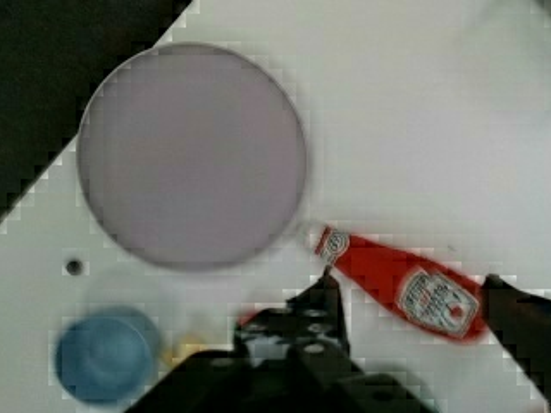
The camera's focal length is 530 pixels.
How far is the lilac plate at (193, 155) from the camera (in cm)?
58.5
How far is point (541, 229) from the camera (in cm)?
60.9
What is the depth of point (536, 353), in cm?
14.7
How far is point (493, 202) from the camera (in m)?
0.61
